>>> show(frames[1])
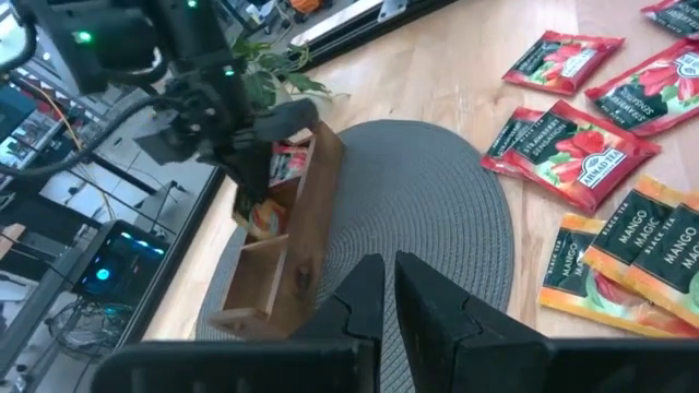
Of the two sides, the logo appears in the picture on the right.
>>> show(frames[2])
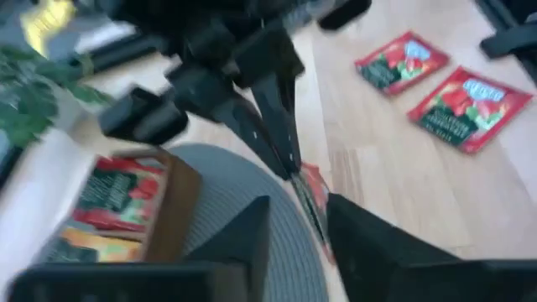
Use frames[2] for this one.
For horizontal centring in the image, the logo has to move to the left.
